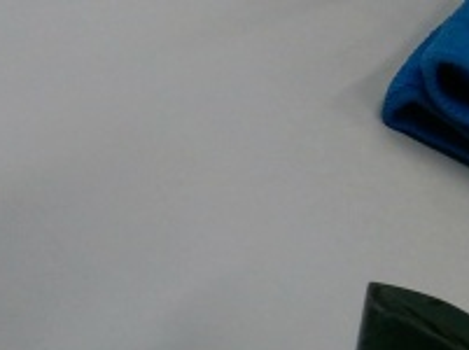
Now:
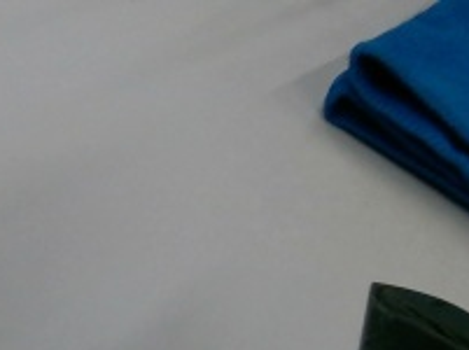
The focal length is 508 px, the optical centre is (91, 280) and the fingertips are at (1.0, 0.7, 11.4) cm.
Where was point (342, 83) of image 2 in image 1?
[410, 90]
